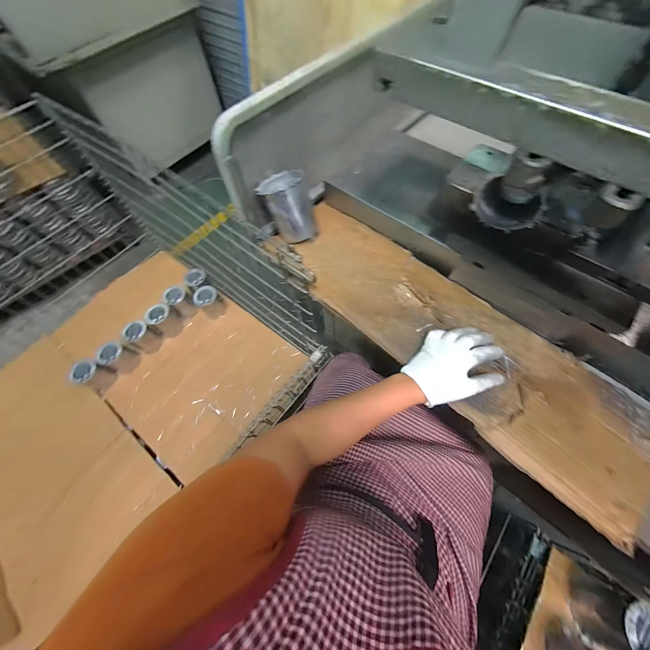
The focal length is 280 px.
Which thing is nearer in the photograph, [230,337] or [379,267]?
[379,267]

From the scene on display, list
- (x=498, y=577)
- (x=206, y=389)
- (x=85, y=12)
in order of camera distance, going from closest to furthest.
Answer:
(x=498, y=577)
(x=206, y=389)
(x=85, y=12)

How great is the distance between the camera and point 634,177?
0.240 metres

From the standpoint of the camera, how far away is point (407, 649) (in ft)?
0.615

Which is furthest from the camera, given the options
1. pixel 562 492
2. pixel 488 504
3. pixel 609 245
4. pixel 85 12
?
pixel 85 12

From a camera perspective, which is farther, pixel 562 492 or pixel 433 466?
pixel 433 466

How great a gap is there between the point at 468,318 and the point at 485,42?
364 millimetres

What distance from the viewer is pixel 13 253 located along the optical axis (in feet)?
3.938

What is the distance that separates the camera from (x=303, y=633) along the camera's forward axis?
173 mm

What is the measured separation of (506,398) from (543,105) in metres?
0.376

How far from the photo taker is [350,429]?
0.394 meters

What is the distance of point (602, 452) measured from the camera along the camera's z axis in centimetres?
39.4

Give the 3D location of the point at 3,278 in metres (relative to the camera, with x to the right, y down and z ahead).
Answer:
(-1.454, -0.212, 1.250)

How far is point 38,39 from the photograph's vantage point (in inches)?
42.58

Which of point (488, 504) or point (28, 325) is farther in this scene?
point (28, 325)

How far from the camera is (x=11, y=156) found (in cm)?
92.2

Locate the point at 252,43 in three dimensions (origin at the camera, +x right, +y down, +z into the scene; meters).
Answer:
(-0.362, -1.408, 1.382)

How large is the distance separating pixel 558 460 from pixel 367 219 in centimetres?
53.8

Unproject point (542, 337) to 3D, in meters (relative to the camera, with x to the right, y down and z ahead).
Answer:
(0.387, 0.022, 0.492)

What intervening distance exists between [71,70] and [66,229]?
682 millimetres

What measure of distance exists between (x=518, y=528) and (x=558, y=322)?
0.531 meters

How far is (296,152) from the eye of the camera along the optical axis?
0.600 meters

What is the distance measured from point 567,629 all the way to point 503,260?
2.194 ft
